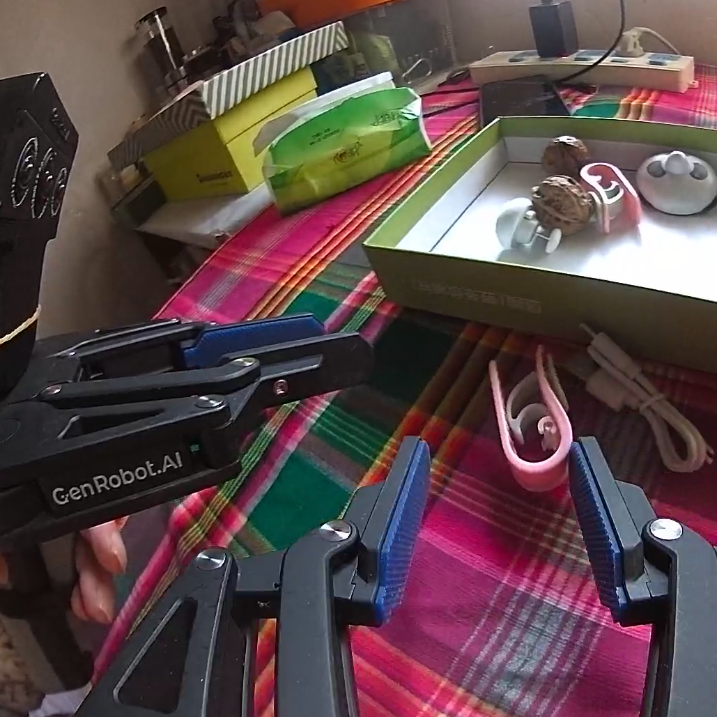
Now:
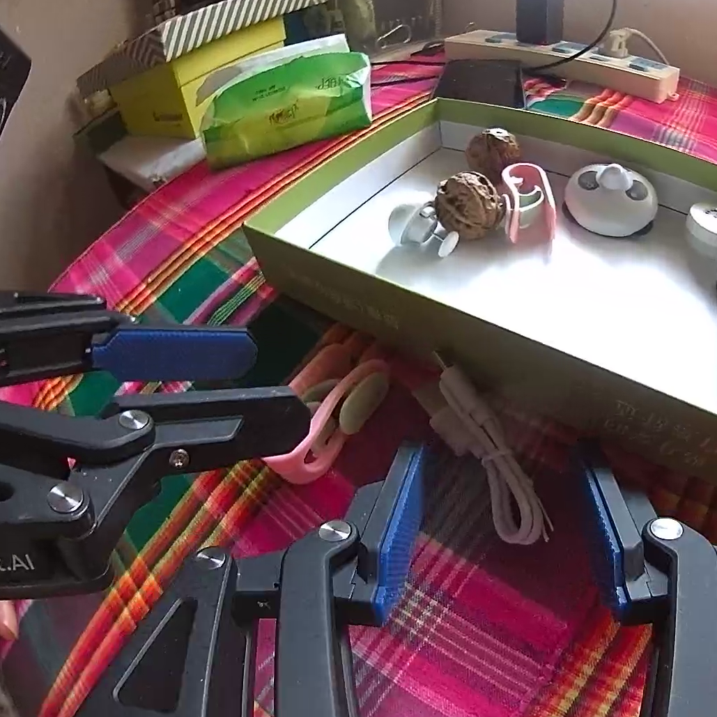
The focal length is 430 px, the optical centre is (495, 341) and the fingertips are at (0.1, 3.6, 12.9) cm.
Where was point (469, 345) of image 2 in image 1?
[605, 313]
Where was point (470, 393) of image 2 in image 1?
[620, 352]
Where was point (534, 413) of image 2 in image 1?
[669, 365]
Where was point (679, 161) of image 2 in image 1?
out of view
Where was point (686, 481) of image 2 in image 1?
out of view
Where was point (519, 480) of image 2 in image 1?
[678, 417]
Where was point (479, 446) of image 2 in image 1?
[634, 397]
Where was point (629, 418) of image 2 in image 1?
out of view
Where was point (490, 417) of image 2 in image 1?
[640, 370]
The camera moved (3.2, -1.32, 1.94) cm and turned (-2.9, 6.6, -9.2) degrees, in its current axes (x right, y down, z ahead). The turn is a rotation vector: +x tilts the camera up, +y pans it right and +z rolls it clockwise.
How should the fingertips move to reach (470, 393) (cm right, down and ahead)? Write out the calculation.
In image 1: (620, 352)
Lens distortion: small
With the camera's turn undone = (620, 352) rotated by (2.9, -6.6, 9.2) degrees = (566, 346)
Disparity in x = 566 − 470 = 96 px
Pixels from centre = 566 − 495 = 71 px
Depth = (focal length × move right − pixels from centre × move ahead) ÷ disparity = (430 × 3.2 − 71 × 1.94) ÷ 96 = (1376 − 137.74) ÷ 96 = 1238.26 ÷ 96 = 12.9 cm
Right of the camera = (x − centre x) × depth ÷ focal length = (470 − 495) × 12.9 ÷ 430 = -0.8 cm
Down from the camera = (y − centre y) × depth ÷ focal length = (393 − 341) × 12.9 ÷ 430 = 1.6 cm
From the fingertips = (right, down, depth) − fingertips = (-0.8, 1.6, 12.9) − (0.1, 3.6, 12.9) = (-0.9, -2.0, 0.0) cm
Would closing now pinch that exact spot? no
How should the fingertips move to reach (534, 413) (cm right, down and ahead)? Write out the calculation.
In image 1: (669, 365)
Lens distortion: too large to triangulate
Estimated depth ≈ 13.6 cm
Right of the camera = (x − centre x) × depth ÷ focal length = (534 − 495) × 13.6 ÷ 430 = 1.2 cm
Down from the camera = (y − centre y) × depth ÷ focal length = (413 − 341) × 13.6 ÷ 430 = 2.3 cm
From the fingertips = (right, down, depth) − fingertips = (1.2, 2.3, 13.6) − (0.1, 3.6, 12.9) = (1.1, -1.3, 0.7) cm
Would closing now pinch that exact spot? maybe
